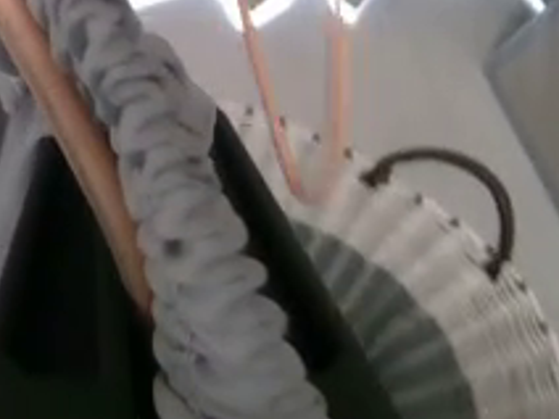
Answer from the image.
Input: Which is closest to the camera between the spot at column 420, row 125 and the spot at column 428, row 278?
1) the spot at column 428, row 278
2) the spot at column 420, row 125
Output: 1
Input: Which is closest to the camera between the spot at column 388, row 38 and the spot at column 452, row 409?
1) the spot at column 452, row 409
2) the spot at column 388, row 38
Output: 1
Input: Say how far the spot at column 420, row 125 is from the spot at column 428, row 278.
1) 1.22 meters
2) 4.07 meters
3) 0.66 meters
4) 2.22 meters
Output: 3
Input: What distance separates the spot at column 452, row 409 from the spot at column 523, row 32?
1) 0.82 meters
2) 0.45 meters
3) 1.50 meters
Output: 1
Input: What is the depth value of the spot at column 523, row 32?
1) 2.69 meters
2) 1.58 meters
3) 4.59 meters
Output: 2
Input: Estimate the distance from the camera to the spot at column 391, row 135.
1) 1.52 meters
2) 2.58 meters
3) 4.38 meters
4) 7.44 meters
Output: 1
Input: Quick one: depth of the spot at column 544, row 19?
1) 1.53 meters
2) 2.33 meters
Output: 1
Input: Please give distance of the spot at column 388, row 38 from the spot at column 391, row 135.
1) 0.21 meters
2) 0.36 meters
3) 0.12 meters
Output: 1
